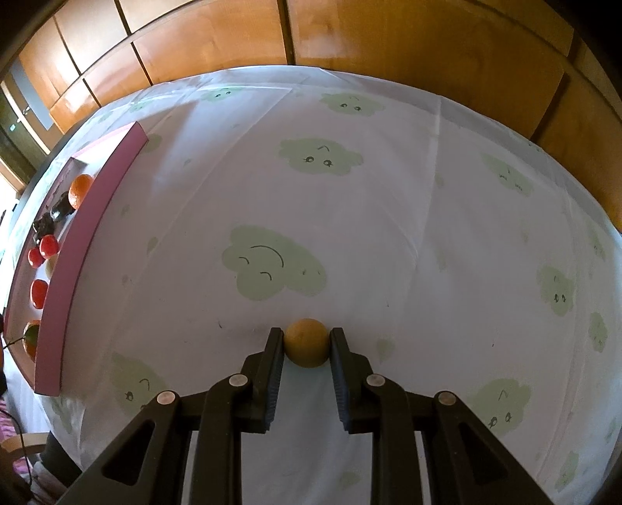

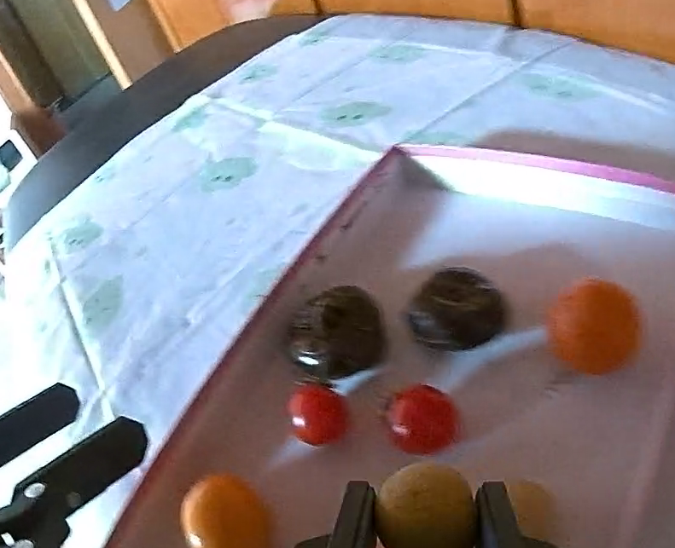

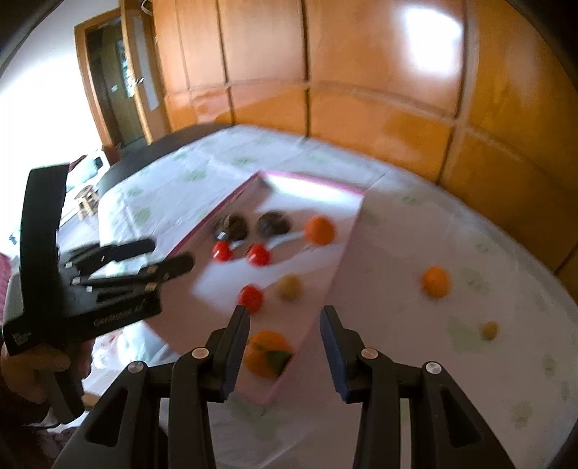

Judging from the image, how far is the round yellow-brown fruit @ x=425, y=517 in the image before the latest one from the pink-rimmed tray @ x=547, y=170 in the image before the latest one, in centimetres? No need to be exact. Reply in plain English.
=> Straight line: 22 cm.
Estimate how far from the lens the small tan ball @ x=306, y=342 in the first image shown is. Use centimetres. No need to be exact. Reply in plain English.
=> Looks like 11 cm.
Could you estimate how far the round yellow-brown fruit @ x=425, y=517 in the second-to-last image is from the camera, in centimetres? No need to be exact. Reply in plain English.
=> About 10 cm from the camera.
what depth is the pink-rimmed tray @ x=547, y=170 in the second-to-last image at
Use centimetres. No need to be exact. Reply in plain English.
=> 26 cm.
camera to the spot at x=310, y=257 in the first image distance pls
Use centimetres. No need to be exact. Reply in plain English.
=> Estimated at 14 cm.
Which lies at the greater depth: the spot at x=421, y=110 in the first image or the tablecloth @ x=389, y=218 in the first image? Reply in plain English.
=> The spot at x=421, y=110 in the first image is the more distant one.
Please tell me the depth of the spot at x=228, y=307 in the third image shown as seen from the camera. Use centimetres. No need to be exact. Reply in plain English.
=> 23 cm, roughly.
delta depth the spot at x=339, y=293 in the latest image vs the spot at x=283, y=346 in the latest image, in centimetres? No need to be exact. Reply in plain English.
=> The gap is 7 cm.
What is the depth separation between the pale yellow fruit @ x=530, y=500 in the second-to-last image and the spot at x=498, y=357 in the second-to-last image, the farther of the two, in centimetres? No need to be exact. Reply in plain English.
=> The gap is 7 cm.
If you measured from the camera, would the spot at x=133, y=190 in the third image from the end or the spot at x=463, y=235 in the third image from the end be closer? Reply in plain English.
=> That would be the spot at x=463, y=235 in the third image from the end.
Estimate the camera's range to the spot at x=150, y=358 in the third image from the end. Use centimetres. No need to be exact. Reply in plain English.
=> Roughly 12 cm from the viewpoint.
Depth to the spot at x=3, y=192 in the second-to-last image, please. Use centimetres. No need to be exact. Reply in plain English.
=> That's 174 cm.
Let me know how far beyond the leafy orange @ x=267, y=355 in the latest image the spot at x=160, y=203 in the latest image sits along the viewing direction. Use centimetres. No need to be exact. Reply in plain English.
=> Roughly 23 cm.
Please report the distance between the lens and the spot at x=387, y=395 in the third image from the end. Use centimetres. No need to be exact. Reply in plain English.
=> Approximately 7 cm.
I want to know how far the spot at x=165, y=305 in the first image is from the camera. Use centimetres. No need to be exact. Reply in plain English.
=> It's 13 cm away.
